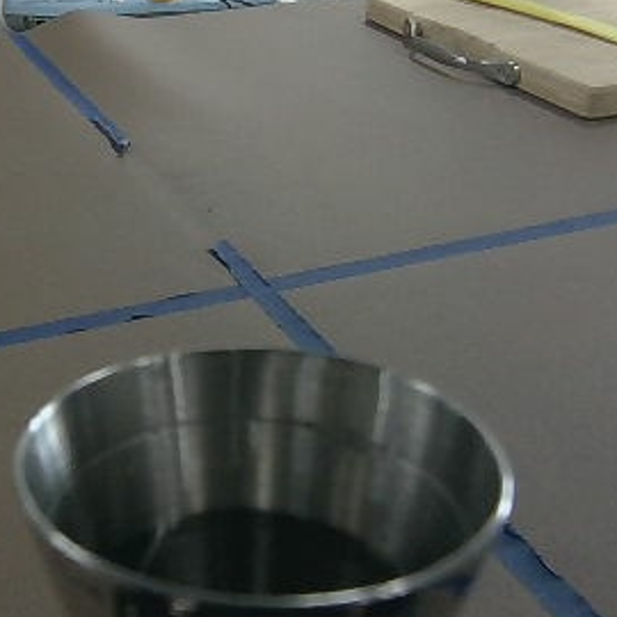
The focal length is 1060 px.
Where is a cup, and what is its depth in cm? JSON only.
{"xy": [268, 526], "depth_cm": 19.2}
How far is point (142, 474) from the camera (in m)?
0.192
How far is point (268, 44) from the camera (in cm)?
69.6
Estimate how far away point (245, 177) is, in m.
0.490
